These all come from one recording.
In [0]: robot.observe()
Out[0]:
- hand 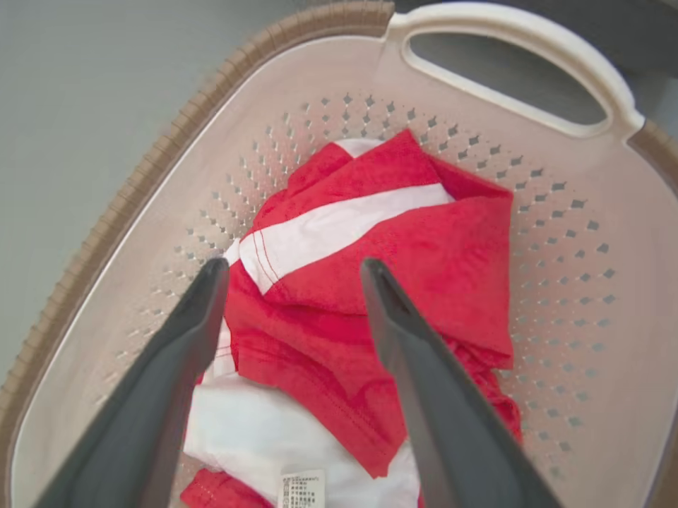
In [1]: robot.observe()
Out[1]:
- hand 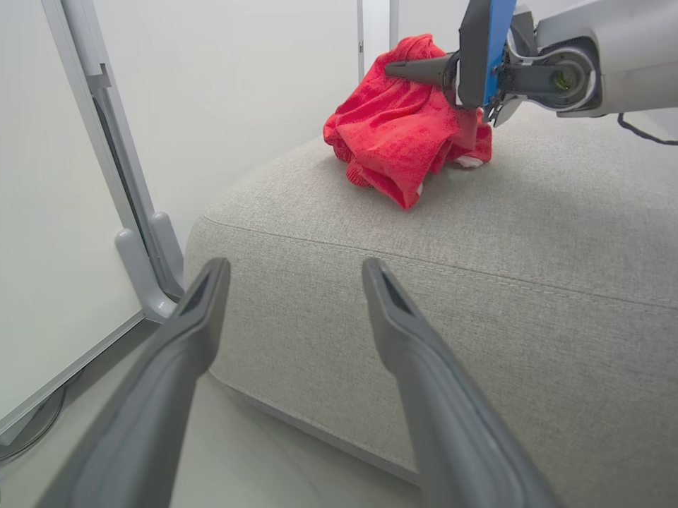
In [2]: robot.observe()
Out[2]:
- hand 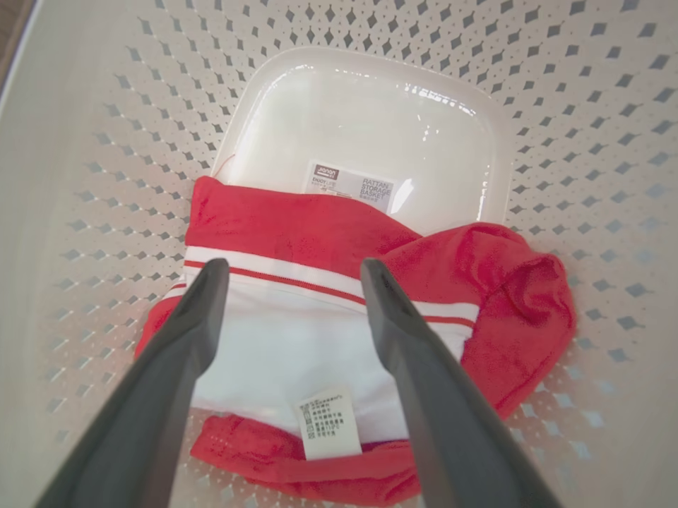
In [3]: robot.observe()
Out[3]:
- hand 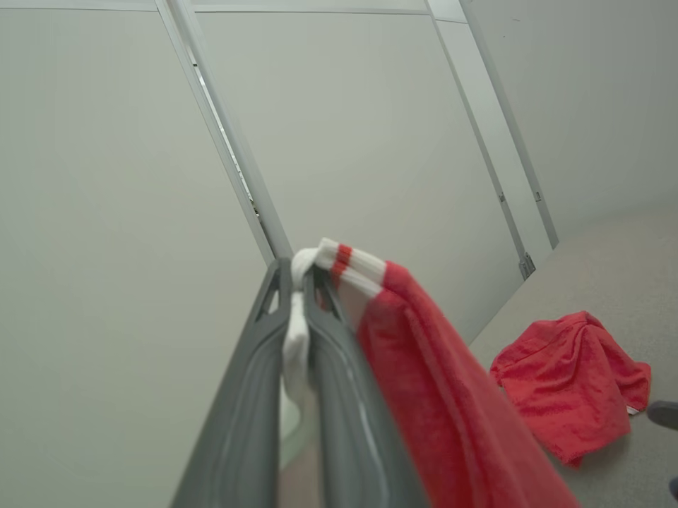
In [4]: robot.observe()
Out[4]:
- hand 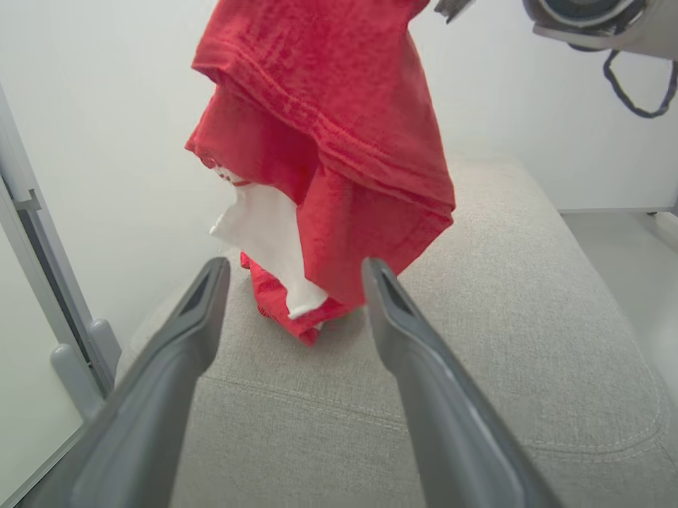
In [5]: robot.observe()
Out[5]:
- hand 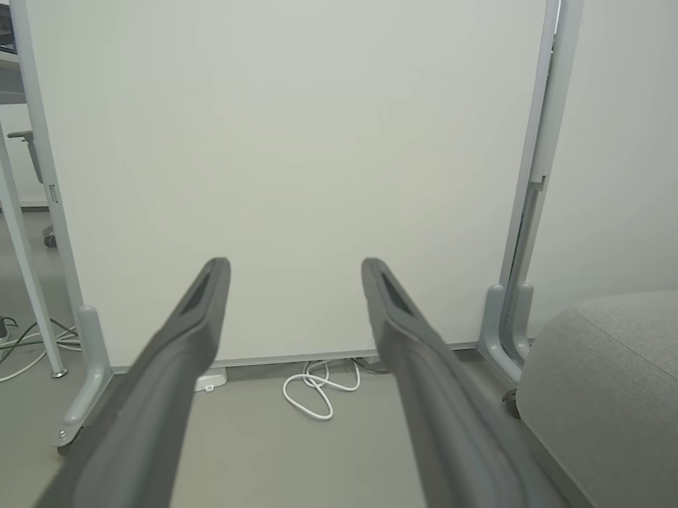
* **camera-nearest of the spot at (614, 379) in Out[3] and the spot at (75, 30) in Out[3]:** the spot at (614, 379) in Out[3]
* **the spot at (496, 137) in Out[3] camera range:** 127.0 cm
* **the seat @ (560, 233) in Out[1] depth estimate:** 25.7 cm
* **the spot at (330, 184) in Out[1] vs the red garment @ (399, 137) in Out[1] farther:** the spot at (330, 184) in Out[1]
